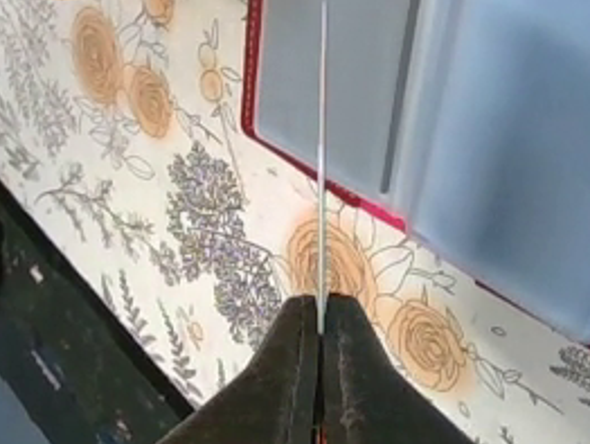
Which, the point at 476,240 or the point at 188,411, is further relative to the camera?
the point at 188,411

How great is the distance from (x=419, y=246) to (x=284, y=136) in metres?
0.053

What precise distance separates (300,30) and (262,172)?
5.9 cm

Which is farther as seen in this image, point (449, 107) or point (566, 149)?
point (449, 107)

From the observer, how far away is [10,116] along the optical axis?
1.445 ft

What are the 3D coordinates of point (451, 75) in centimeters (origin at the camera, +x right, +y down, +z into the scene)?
(3.7, -3.5, 20.9)

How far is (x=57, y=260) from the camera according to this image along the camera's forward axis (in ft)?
1.475

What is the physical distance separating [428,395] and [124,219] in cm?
17.0

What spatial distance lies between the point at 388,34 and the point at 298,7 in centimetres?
3.5

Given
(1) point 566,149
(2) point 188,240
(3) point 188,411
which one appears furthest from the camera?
(3) point 188,411

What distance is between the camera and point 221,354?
34.0cm

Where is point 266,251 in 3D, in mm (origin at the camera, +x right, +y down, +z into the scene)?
(-9, 10, 299)

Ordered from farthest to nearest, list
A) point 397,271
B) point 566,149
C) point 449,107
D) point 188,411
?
point 188,411 → point 397,271 → point 449,107 → point 566,149

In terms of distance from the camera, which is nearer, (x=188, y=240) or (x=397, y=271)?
(x=397, y=271)

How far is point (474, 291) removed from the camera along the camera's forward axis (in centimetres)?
23.2

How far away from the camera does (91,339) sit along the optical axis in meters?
0.434

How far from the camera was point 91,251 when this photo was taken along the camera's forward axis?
0.408 m

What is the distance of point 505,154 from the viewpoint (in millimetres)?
200

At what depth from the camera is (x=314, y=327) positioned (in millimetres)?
126

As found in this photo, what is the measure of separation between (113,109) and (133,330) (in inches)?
3.94

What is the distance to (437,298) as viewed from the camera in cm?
24.3

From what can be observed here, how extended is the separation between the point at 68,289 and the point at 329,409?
369 millimetres

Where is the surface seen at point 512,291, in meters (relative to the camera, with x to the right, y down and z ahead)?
(0.051, 0.016, 0.208)
